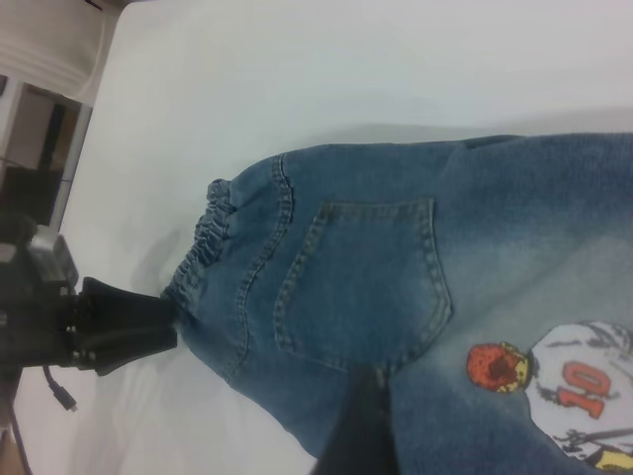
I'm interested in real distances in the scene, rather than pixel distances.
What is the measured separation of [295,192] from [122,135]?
1.258 feet

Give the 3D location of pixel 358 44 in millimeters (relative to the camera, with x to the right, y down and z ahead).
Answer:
(36, -153, 463)

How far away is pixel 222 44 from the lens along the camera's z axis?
0.598 m

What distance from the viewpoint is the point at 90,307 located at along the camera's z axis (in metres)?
0.429

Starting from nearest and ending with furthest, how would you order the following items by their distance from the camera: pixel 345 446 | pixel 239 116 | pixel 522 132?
pixel 345 446 → pixel 522 132 → pixel 239 116

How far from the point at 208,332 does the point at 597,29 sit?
31.7 cm

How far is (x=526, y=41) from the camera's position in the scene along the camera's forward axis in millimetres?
361

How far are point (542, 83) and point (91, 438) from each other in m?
0.556

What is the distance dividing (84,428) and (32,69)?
0.449m

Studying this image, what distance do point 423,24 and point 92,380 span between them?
0.498 meters

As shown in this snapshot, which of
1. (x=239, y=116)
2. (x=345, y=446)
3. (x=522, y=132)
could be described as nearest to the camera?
(x=345, y=446)

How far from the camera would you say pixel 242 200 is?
44.3 centimetres

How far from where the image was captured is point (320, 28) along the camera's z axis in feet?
1.636

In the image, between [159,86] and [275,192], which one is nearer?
[275,192]

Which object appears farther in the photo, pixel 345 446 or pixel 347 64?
pixel 347 64

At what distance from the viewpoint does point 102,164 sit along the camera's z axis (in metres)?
0.745

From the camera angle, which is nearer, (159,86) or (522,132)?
(522,132)

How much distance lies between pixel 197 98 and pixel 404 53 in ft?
0.852

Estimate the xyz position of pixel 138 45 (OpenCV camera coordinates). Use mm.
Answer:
(-207, -238, 729)

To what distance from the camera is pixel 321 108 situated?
0.478 metres

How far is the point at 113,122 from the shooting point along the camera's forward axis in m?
0.743

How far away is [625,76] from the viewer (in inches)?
12.38

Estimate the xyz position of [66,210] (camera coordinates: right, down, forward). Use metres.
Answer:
(-0.323, -0.043, 0.802)
